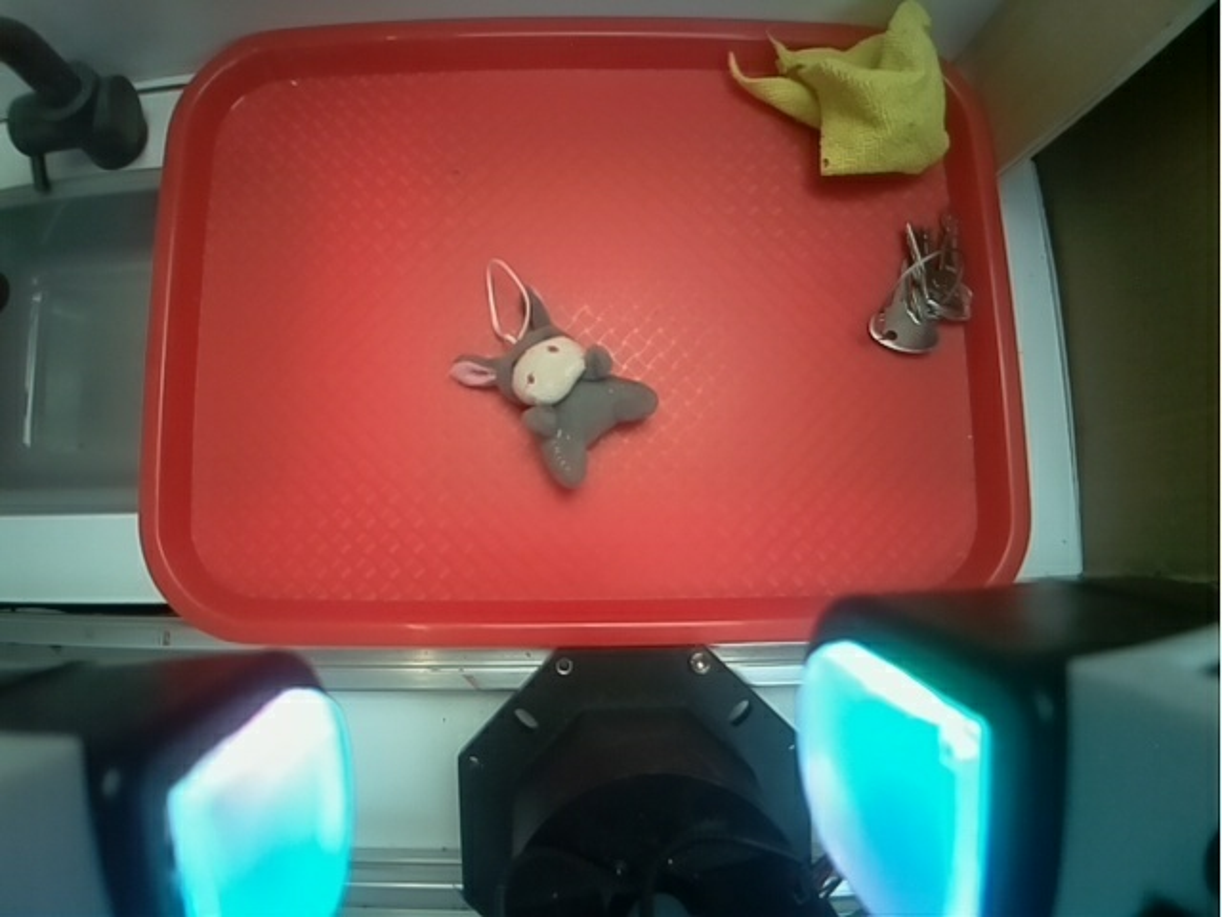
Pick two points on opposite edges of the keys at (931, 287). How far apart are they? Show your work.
Physical span ≈ 3.6 cm
Endpoints: (899, 275), (971, 302)
Span in pixels = √((971 − 899)² + (302 − 275)²) = 77 px
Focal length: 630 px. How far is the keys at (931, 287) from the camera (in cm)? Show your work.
Depth = focal length × physical span ÷ span in pixels = 630 × 3.6 ÷ 77 = 29.5 cm
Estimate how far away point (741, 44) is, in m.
0.30
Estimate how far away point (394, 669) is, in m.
0.29
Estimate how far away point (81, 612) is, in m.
0.29
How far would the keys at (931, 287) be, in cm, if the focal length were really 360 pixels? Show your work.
Depth = focal length × physical span ÷ span in pixels = 360 × 3.6 ÷ 77 = 16.8 cm
